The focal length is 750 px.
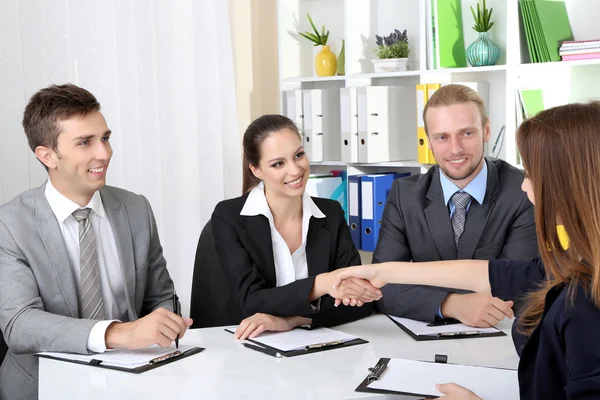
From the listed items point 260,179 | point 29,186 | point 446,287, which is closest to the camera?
point 446,287

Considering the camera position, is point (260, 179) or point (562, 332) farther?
point (260, 179)

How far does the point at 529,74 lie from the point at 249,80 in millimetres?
1665

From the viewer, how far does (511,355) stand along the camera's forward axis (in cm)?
189

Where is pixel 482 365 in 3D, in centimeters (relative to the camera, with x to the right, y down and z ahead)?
(44, 40, 181)

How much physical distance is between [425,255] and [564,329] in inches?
48.0

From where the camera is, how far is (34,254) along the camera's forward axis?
210cm

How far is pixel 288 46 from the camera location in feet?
14.0

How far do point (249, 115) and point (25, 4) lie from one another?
4.90ft

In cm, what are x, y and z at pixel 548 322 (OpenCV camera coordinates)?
(45, 22, 137)

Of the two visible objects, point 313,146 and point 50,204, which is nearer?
point 50,204

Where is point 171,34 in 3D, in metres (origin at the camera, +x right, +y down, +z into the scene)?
(-0.66, -0.84, 3.82)

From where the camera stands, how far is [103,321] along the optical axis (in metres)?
1.96

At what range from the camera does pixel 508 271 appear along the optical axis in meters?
1.90

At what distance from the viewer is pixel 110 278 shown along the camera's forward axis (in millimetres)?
2307

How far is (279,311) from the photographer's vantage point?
7.14 feet

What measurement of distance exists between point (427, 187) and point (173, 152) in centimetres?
166

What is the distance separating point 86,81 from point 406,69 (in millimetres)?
1602

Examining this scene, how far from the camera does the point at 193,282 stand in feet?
8.73

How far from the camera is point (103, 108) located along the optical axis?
358 cm

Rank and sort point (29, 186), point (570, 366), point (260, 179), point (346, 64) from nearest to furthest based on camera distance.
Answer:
point (570, 366) → point (260, 179) → point (29, 186) → point (346, 64)

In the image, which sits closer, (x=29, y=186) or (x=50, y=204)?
(x=50, y=204)

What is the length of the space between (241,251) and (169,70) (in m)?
1.69
